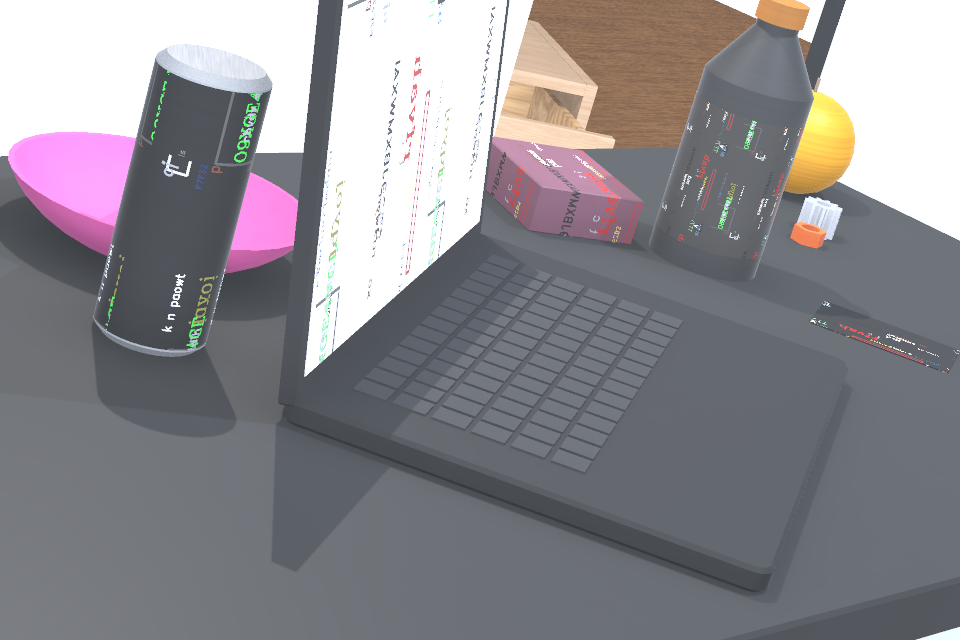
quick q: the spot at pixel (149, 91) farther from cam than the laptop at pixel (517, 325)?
no
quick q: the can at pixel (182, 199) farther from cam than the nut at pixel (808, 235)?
no
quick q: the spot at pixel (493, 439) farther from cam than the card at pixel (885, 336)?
no
